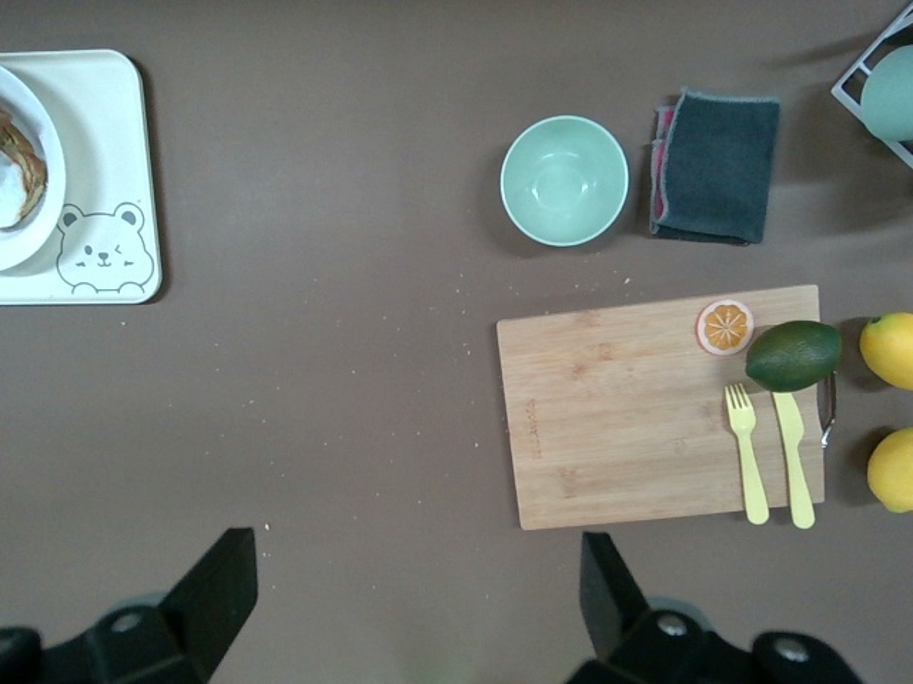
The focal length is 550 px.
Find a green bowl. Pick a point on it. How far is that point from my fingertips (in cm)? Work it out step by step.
Where the fingertips would meet: pixel (423, 545), depth ≈ 16.4 cm
Green bowl: pixel (565, 167), depth ≈ 55.2 cm
Forward = object depth - fingertip depth = 55.2 - 16.4 = 38.8 cm
Right of the fingertips ≈ 11.7 cm
Down from the fingertips ≈ -23.7 cm
Distance = sqrt(forward^2 + right^2 + down^2) = sqrt(38.8^2 + 11.7^2 + (-23.7)^2) = 46.9 cm
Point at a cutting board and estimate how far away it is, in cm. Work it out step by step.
Position in the image: (622, 438)
Edge pixels: (656, 302), (679, 515)
Size in pixels = sqrt((679 - 656)^2 + (515 - 302)^2) = 214 px
Physical size ≈ 23.6 cm
Depth = focal length * physical size / size in pixels = 550 * 23.6 / 214 = 60.7 cm
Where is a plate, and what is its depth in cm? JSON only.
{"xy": [23, 241], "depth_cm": 61.9}
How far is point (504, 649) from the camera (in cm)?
66.0
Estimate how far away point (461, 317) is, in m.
0.60
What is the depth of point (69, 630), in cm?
70.0
